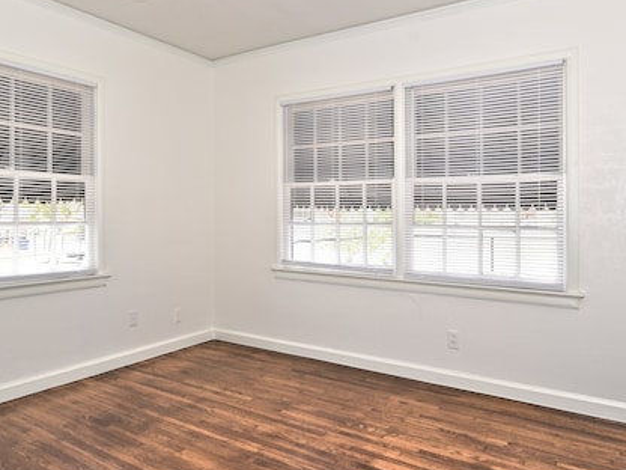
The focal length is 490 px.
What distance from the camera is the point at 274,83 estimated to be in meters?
4.42

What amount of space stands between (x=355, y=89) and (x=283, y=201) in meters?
1.19

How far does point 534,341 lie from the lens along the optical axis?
10.7 feet

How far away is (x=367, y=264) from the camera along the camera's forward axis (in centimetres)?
402

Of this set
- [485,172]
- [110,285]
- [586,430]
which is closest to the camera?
[586,430]

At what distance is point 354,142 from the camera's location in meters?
4.01

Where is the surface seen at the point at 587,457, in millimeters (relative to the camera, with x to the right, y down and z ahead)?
(1420, 1142, 2536)

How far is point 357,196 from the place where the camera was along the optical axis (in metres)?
4.03

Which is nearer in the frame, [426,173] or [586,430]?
[586,430]

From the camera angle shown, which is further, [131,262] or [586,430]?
[131,262]

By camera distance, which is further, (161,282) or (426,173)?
(161,282)

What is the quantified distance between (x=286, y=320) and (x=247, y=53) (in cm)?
253

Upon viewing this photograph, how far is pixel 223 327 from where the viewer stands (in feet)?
16.0

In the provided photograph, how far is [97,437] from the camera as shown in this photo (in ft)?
9.28

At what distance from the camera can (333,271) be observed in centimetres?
415

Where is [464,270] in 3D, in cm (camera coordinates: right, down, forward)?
(111, 25, 353)

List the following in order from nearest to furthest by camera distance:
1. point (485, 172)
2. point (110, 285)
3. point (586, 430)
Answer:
1. point (586, 430)
2. point (485, 172)
3. point (110, 285)

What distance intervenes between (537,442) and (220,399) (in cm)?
198

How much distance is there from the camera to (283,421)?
3.02 m

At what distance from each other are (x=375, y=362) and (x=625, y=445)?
175cm

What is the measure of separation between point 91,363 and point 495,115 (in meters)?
3.55

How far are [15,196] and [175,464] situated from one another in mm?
2149

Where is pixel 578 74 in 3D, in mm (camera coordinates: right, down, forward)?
(1699, -1026, 3014)
